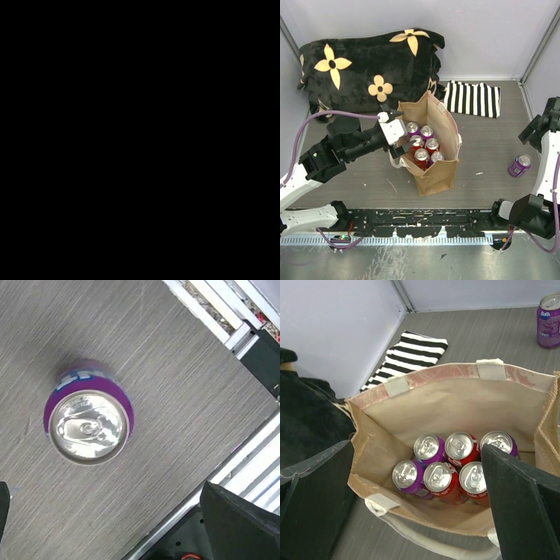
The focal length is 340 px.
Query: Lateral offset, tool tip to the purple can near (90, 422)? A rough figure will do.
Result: 0.01m to the left
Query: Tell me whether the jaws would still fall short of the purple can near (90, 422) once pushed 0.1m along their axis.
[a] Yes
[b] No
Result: [b]
